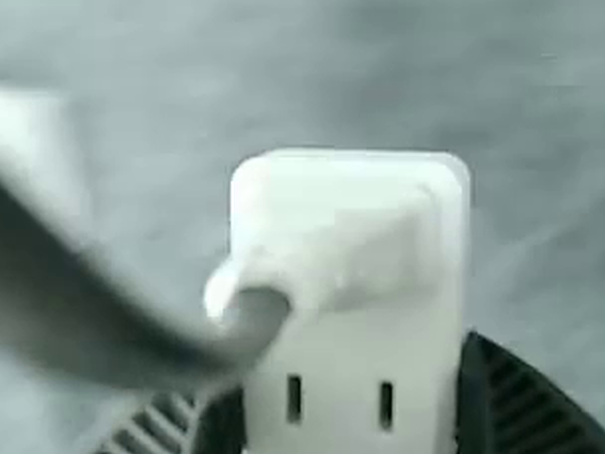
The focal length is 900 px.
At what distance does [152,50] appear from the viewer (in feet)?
0.897

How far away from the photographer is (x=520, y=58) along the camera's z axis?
0.224 m

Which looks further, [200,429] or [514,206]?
[514,206]

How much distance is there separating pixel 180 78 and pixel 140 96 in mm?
15

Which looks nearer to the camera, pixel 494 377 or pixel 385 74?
pixel 494 377

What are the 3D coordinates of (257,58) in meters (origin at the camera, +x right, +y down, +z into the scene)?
(-0.013, -0.048, 0.258)

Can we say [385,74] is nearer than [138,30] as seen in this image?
Yes

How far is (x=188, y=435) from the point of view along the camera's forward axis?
4.17 inches

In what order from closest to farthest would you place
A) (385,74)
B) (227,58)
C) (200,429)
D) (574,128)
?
(200,429) < (574,128) < (385,74) < (227,58)

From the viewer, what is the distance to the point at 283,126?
25.4cm

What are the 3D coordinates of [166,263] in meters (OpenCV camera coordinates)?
(-0.040, 0.011, 0.271)

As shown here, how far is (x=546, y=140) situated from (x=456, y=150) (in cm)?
2.3

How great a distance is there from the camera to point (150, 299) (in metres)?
0.273

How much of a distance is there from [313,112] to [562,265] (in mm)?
80

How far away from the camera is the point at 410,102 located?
237mm

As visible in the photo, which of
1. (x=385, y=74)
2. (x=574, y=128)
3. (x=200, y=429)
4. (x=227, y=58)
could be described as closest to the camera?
(x=200, y=429)

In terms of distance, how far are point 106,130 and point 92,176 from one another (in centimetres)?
1.5

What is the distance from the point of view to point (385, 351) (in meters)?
0.118

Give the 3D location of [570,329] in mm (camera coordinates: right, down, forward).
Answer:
(66, 25, 218)

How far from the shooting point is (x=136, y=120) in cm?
27.6

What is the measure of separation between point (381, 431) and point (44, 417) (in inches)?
7.57

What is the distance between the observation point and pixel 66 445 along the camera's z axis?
28.4 centimetres
